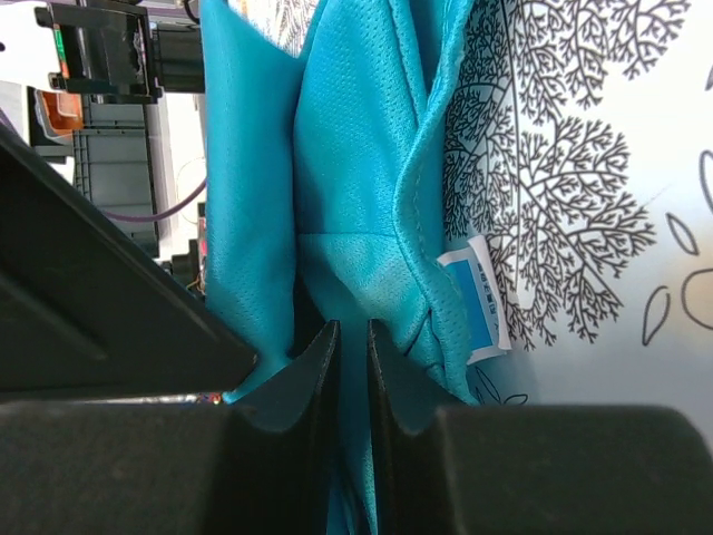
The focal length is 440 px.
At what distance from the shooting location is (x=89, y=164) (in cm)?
246.2

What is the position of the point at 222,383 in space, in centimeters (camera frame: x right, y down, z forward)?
(-3.4, 2.8, 11.1)

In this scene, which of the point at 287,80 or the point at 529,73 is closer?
the point at 529,73

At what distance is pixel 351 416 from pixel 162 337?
0.202 feet

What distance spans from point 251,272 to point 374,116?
0.178ft

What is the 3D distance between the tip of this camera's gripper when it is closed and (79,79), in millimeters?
366

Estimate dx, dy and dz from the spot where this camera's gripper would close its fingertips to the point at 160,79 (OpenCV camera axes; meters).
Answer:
(-0.183, -0.200, 0.258)

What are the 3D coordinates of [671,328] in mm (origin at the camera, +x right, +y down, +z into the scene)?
(45, 8, 62)

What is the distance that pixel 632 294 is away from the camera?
2.64 inches

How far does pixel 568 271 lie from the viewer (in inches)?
3.06

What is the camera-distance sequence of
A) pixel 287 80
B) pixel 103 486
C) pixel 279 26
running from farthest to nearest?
pixel 279 26, pixel 287 80, pixel 103 486

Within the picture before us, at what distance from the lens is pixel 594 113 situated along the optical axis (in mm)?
70

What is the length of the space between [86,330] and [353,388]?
0.245ft

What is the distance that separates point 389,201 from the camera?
0.371 feet

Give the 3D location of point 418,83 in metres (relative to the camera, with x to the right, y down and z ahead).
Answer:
(0.014, -0.044, 0.101)

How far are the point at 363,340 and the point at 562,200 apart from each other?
0.075 meters

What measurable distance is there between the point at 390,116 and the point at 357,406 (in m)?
0.084

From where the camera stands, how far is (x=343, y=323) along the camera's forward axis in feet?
0.461

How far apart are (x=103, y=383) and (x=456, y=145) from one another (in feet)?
0.331

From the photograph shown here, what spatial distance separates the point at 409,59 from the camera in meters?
0.100

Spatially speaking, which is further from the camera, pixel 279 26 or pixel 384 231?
pixel 279 26

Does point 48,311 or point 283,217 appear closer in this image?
point 48,311

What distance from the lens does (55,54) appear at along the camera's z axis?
35.2cm

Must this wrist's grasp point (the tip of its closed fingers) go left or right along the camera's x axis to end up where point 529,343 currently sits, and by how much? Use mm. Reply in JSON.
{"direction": "right", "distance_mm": 37}

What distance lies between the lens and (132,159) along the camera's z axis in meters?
2.548

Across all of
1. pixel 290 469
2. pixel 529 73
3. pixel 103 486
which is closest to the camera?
pixel 103 486

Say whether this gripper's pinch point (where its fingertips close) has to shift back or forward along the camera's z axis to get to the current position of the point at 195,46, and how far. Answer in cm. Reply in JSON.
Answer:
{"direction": "forward", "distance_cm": 25.7}
